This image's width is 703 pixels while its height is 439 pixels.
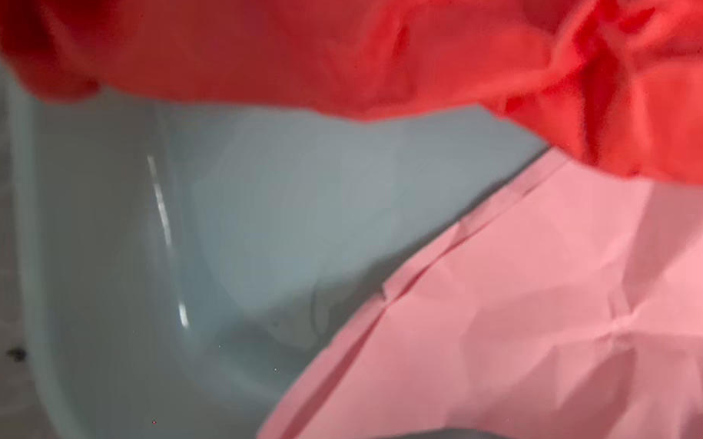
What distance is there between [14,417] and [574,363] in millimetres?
105

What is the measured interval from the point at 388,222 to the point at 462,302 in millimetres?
18

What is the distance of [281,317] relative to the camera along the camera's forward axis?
97mm

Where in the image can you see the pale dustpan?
(111,309)

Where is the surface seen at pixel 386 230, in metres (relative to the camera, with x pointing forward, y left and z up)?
(0.090, -0.006, -0.002)

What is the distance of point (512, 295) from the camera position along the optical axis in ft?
0.26

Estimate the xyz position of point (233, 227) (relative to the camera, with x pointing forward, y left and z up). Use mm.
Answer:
(97, 19, -2)

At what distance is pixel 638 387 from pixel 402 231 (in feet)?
0.15

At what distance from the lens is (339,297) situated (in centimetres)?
9.3

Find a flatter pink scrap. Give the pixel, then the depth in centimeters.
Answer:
[557, 332], 7.9 centimeters

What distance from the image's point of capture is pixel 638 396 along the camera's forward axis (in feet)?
0.24

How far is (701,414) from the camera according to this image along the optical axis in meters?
0.07

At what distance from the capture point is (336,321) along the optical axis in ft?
0.31

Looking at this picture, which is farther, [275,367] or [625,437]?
[275,367]

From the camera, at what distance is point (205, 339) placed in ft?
0.32

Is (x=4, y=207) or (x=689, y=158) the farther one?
(x=4, y=207)

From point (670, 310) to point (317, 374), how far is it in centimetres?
5.7

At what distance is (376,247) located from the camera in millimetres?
90

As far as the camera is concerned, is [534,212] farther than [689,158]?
Yes
